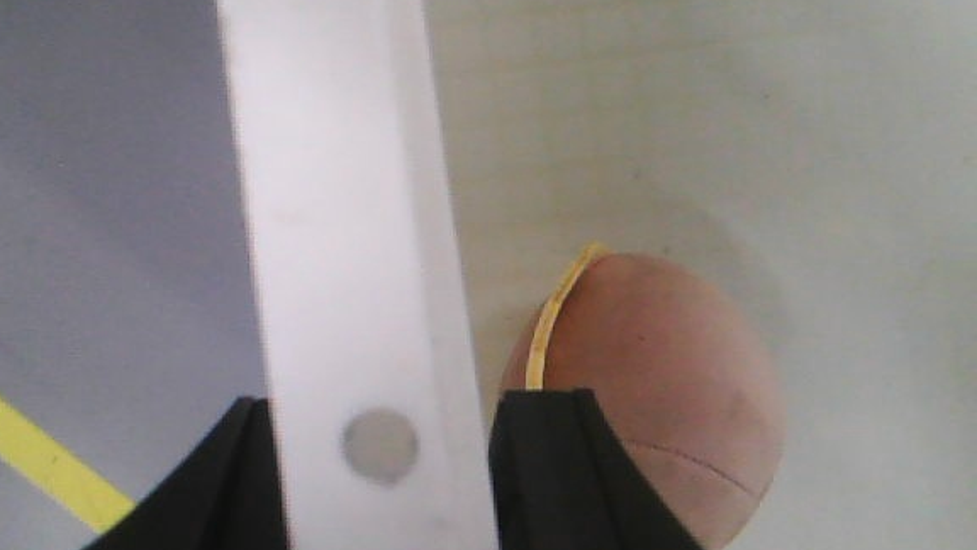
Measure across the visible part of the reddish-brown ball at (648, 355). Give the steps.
Physical size ≈ 7.2 cm
Edge pixels: (578, 283), (770, 479)
Size in the image = √((770 - 578)² + (479 - 283)²) = 274 px
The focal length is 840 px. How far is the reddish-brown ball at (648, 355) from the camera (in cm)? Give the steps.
Depth = focal length · physical size / size in the image = 840 · 7.2 / 274 = 22.1 cm
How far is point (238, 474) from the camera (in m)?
0.09
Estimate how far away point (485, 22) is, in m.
0.31
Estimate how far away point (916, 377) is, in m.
0.31
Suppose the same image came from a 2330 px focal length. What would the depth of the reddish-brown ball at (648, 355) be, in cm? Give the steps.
Depth = focal length · physical size / size in the image = 2330 · 7.2 / 274 = 61.2 cm
